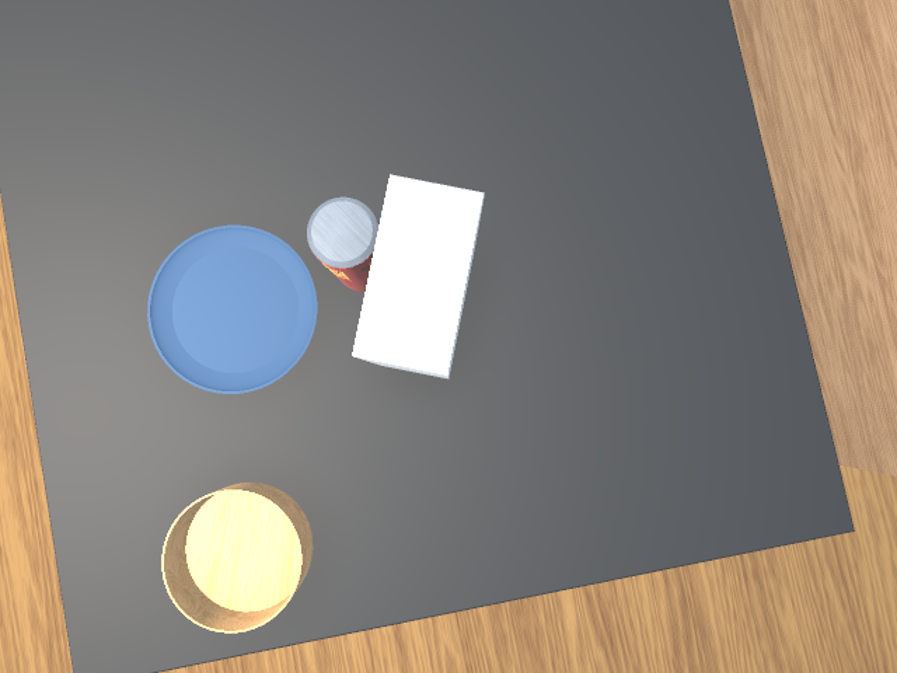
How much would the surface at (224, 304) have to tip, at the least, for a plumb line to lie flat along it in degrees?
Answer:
90
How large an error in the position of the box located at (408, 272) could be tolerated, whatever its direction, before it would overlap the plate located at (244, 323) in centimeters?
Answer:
6.4
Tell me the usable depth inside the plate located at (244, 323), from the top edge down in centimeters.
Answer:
0.9
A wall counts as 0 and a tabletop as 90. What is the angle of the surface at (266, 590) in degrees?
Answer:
90
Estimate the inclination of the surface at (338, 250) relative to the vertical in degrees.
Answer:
90
